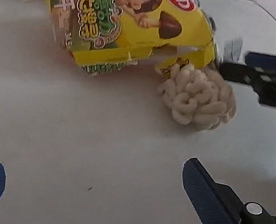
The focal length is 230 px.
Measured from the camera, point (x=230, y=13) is 15 in away.
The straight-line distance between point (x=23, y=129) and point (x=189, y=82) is 5 in.
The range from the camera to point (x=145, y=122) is 7 in.
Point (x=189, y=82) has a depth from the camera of 7 in.
